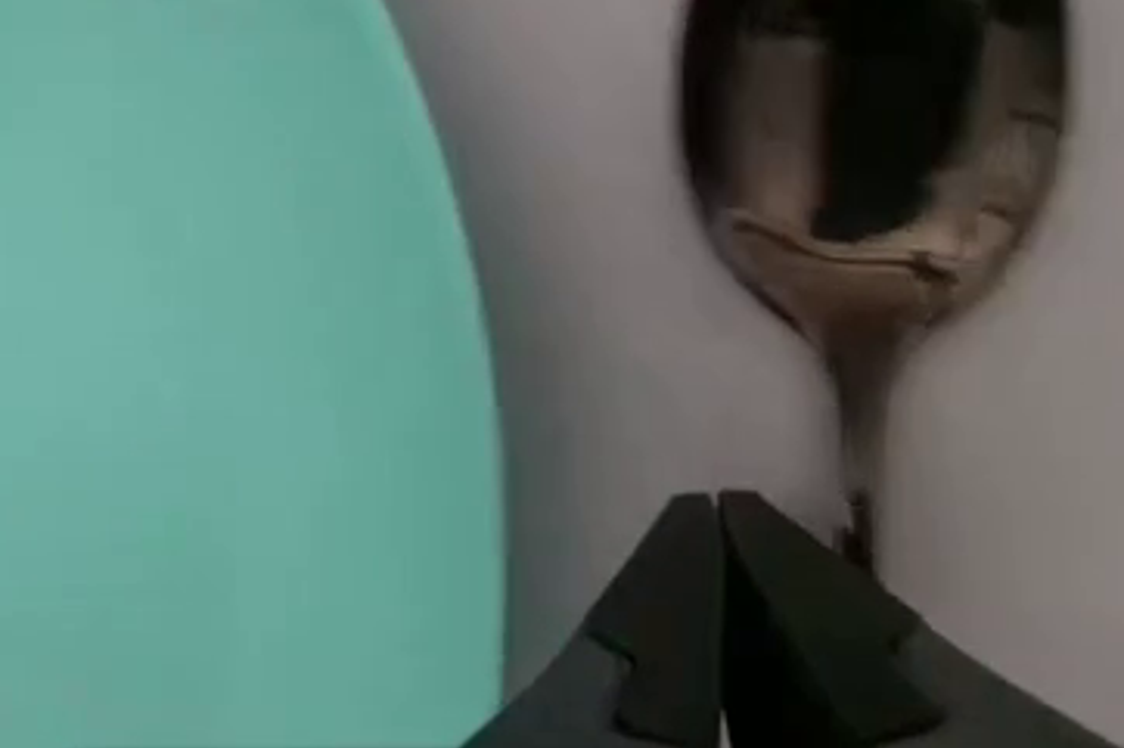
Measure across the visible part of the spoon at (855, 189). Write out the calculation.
Real size: about 3.6 cm
Edges: (693, 189), (1047, 189)
Size in pixels = 1047 - 693 = 354 px
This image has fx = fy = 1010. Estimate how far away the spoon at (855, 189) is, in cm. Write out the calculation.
Depth = focal length * real size / size in pixels = 1010 * 3.6 / 354 = 10.3 cm
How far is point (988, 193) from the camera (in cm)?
10.1
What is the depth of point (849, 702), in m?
0.065
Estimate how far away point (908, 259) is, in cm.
10.2
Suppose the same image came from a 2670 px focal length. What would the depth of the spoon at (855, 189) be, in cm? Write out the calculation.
Depth = focal length * real size / size in pixels = 2670 * 3.6 / 354 = 27.2 cm
